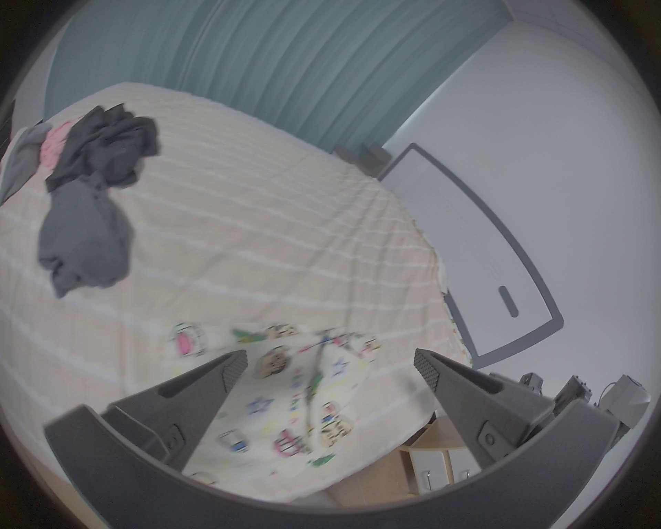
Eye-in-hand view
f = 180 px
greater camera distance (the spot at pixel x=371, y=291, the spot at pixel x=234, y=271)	the spot at pixel x=371, y=291
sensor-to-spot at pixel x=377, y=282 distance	51 centimeters
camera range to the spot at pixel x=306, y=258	40 centimeters
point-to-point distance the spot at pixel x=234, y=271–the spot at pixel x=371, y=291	33 centimeters
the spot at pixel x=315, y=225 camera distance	50 centimeters
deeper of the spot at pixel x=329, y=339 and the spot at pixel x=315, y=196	the spot at pixel x=315, y=196
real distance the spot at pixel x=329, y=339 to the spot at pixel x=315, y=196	50 centimeters
